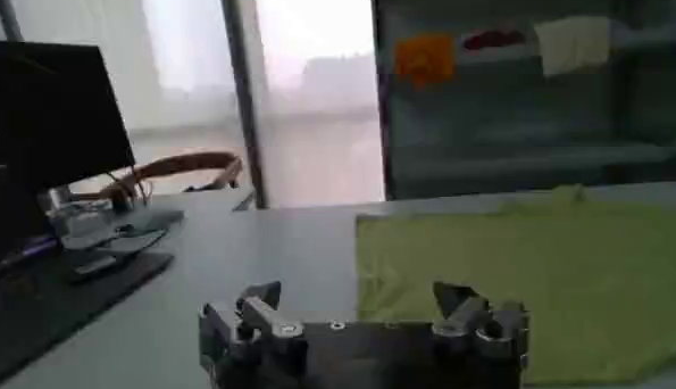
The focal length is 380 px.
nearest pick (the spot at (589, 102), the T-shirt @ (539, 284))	T-shirt @ (539, 284)
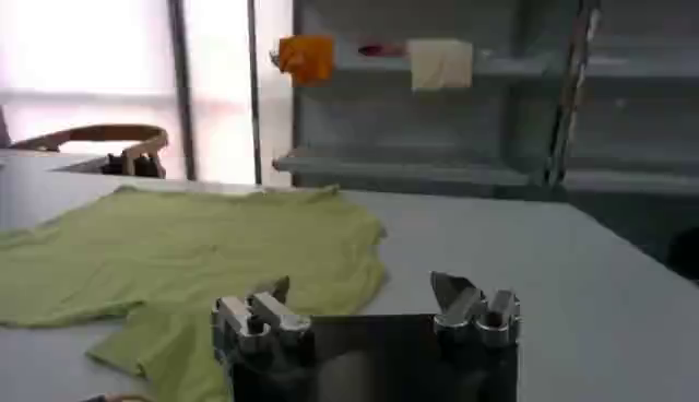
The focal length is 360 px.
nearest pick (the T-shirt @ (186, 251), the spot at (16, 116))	T-shirt @ (186, 251)
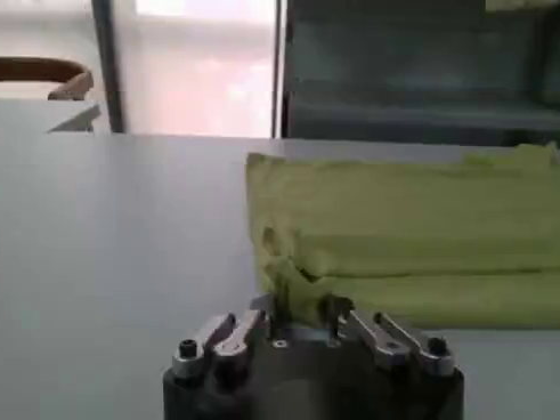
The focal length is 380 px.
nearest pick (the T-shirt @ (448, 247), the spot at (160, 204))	T-shirt @ (448, 247)
